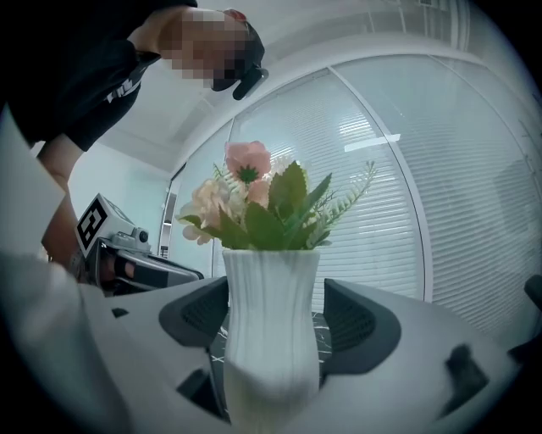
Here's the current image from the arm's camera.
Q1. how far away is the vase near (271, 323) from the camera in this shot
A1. 61mm

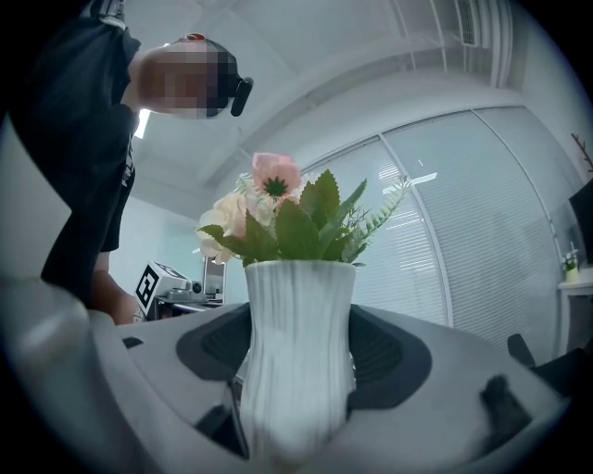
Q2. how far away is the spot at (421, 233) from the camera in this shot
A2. 705mm

